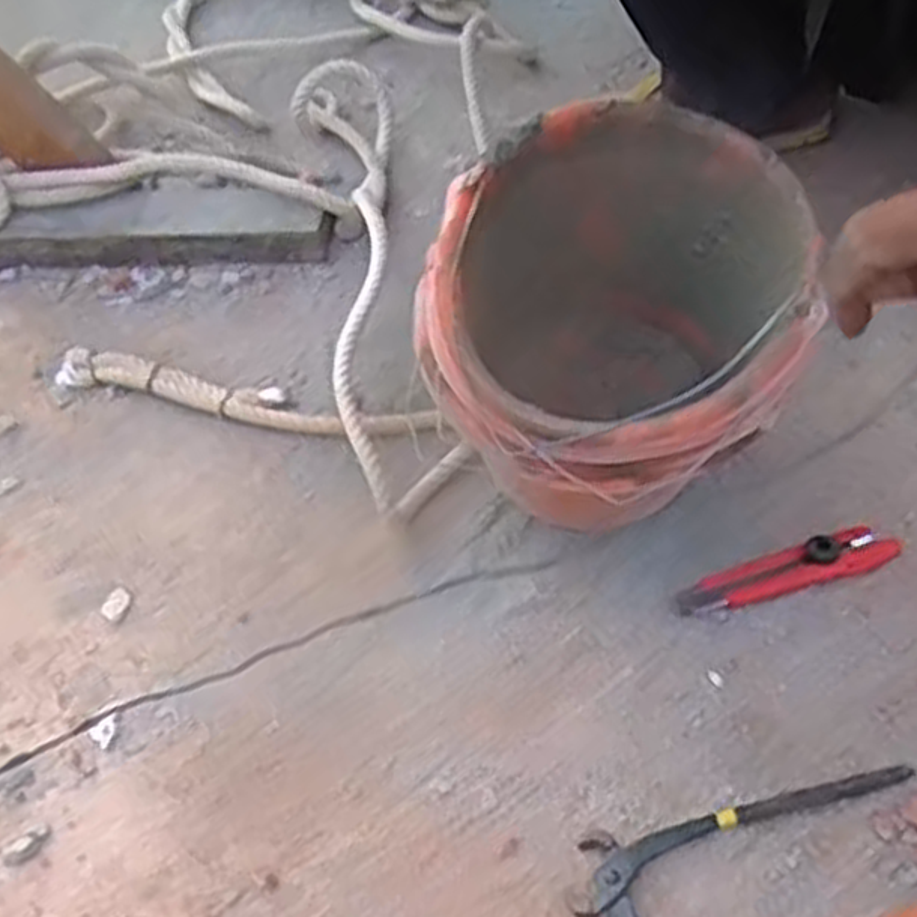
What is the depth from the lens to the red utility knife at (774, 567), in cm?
77.6
